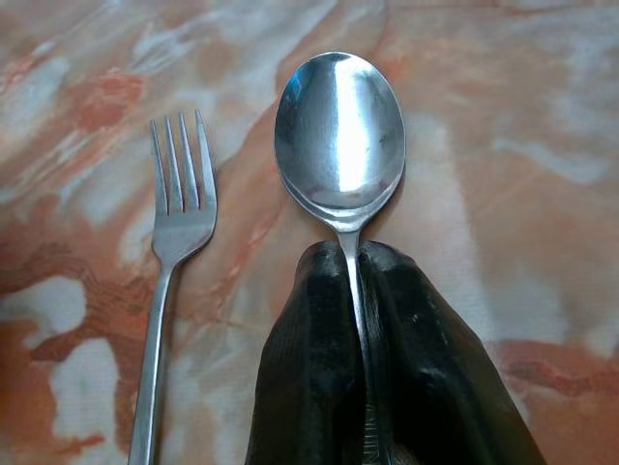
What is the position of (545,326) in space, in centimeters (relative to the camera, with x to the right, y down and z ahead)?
(5.7, 2.3, 9.3)

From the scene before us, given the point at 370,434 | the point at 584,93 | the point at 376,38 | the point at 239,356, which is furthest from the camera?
the point at 376,38

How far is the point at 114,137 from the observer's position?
169mm

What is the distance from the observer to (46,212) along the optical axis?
15.4 centimetres

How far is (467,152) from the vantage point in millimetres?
123

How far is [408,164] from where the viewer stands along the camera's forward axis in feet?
0.411

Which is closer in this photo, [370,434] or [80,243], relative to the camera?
[370,434]

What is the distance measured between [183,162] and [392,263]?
9.4cm

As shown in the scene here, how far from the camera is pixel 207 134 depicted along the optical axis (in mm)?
154

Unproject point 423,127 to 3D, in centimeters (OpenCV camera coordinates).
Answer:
(3.8, -3.5, 13.1)

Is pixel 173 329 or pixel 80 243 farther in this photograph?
pixel 80 243

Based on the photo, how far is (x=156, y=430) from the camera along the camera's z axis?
4.00 inches

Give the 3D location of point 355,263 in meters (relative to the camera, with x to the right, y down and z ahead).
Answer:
(0.013, 0.009, 0.109)

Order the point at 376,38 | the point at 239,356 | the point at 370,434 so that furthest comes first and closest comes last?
the point at 376,38, the point at 239,356, the point at 370,434

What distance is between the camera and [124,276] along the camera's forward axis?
0.129 metres

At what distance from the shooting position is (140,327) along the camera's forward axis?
0.119 m

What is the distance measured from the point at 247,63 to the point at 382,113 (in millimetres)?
80

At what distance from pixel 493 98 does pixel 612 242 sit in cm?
6.1

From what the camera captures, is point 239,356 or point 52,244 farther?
point 52,244

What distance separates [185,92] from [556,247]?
0.156m

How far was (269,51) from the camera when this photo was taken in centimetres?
17.7

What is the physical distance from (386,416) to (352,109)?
92mm

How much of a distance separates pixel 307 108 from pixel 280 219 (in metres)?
0.039
